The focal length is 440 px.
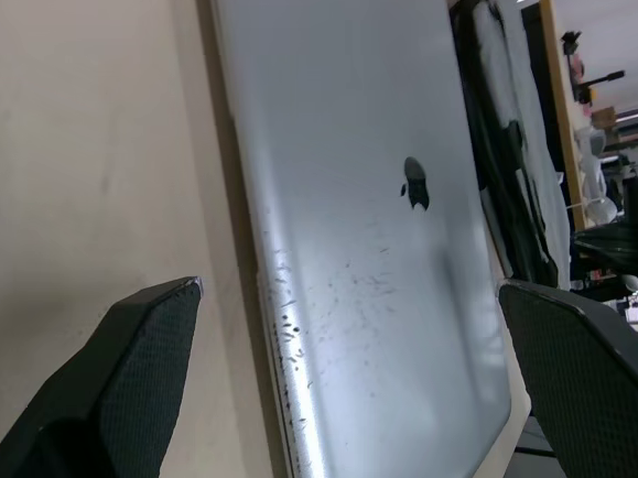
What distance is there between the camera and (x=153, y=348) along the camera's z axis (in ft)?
0.237

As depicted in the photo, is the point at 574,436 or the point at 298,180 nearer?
the point at 574,436

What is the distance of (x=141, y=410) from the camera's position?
6.7 cm

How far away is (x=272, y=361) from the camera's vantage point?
128mm

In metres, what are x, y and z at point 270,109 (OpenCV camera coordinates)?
(-0.016, -0.041, 0.138)

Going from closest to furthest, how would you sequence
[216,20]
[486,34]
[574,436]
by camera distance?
[574,436] < [216,20] < [486,34]

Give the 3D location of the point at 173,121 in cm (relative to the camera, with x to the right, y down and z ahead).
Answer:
(-4.1, -3.3, 12.3)

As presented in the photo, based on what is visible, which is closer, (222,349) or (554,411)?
(554,411)

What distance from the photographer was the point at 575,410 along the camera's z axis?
0.072 meters

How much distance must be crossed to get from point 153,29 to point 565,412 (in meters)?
0.138

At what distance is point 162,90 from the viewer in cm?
12.2

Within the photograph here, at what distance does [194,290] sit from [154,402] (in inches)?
1.05

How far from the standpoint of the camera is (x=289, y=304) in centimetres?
13.0

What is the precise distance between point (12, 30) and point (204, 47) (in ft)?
0.182

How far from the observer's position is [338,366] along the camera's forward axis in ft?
0.461

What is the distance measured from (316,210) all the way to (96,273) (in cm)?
7.1

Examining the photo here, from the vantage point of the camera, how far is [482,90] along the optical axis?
0.378m

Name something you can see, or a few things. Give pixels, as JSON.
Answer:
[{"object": "laptop", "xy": [376, 149]}]
